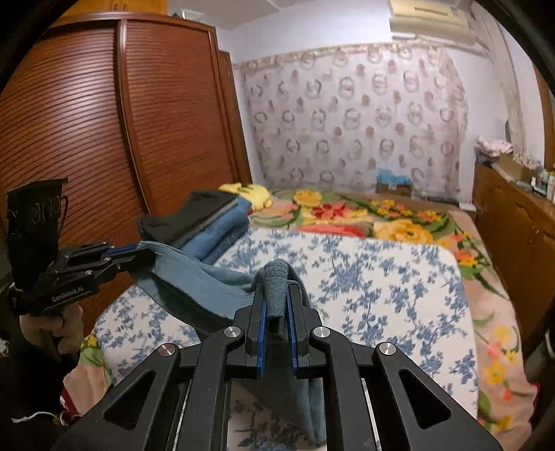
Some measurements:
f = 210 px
I need to know which is nearer the camera, the spot at pixel (129, 241) or the spot at pixel (307, 91). Answer in JSON.
Answer:
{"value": "spot at pixel (129, 241)"}
Distance of the spot at pixel (109, 118) relative to the spot at pixel (280, 163), in inches? Answer in JSON.
Answer:
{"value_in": 70.6}
Next: the spot at pixel (280, 163) or the spot at pixel (254, 315), which is closer to the camera? Answer in JSON.
Answer:
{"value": "spot at pixel (254, 315)"}
Is the spot at pixel (109, 118) nearer to the camera than the spot at pixel (182, 221), or the other way round? Answer in JSON.
Answer:
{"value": "spot at pixel (182, 221)"}
